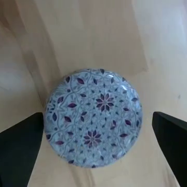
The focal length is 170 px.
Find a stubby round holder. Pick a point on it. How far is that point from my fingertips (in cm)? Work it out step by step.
Where the fingertips would meet: at (103, 121), depth ≈ 10.9 cm
Stubby round holder: at (93, 118), depth ≈ 10.2 cm
Ahead = object depth - fingertip depth = 10.2 - 10.9 = -0.7 cm
Right of the fingertips ≈ -0.6 cm
Down from the fingertips ≈ -0.3 cm
Total distance = √(ahead² + right² + down²) = √((-0.7)² + (-0.6)² + (-0.3)²) = 1.0 cm
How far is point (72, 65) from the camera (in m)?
0.137
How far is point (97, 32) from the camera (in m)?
0.140
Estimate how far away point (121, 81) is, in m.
0.105
